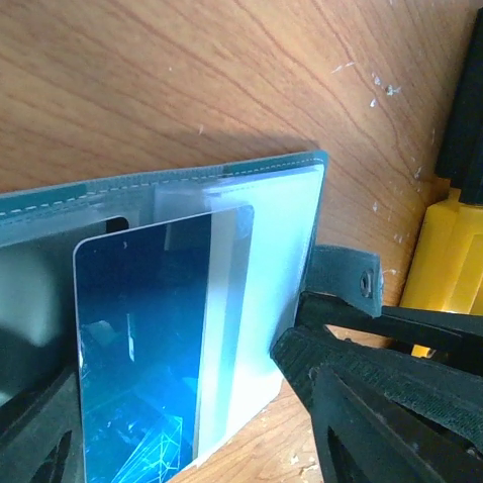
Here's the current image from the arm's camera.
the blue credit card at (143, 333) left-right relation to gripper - Left
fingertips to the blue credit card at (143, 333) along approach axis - 0.2 in
